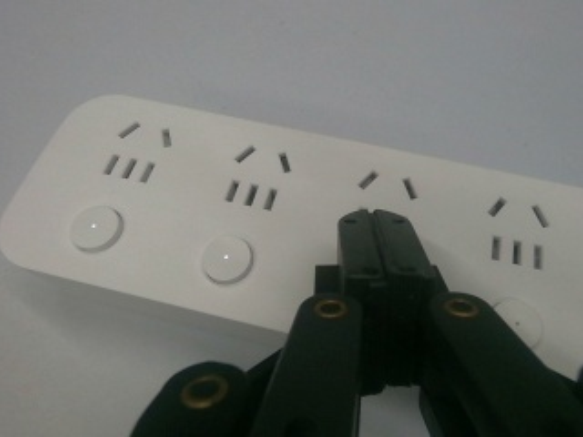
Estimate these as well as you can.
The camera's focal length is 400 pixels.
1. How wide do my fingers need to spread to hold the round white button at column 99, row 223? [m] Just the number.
0.015
